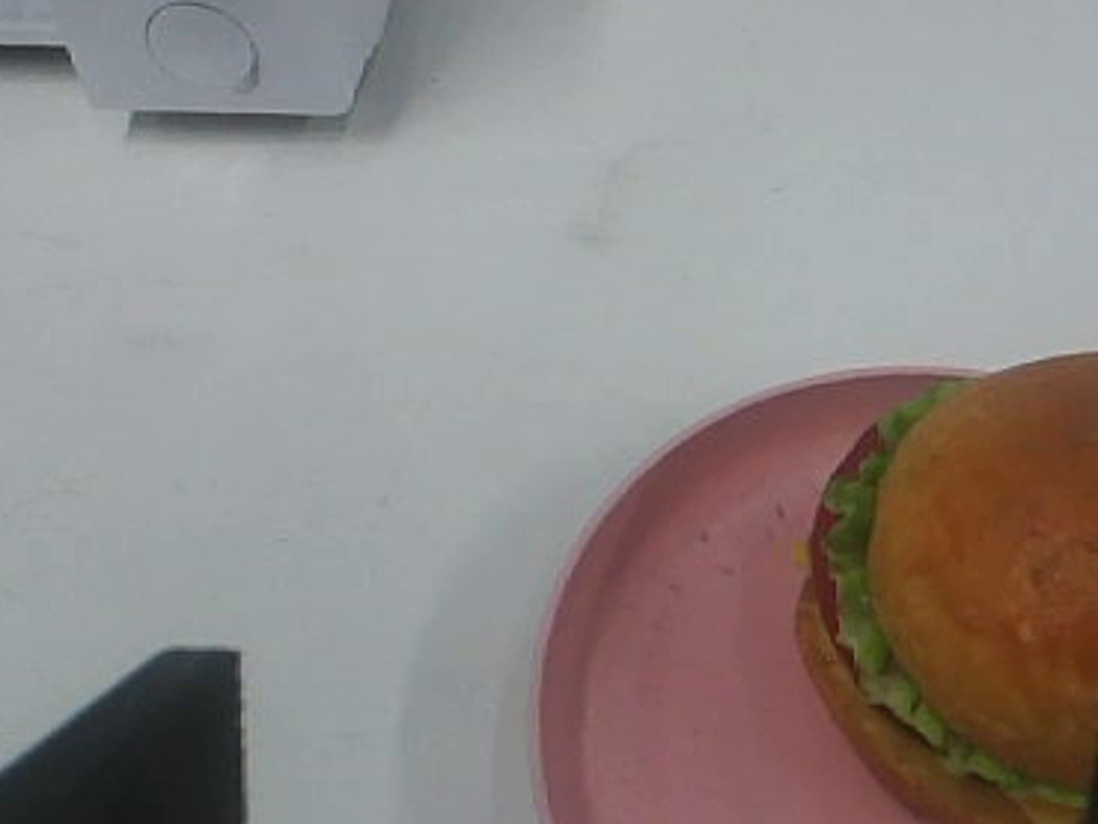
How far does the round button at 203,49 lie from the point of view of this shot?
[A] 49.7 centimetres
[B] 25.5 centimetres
A
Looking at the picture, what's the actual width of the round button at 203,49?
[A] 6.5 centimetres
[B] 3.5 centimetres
B
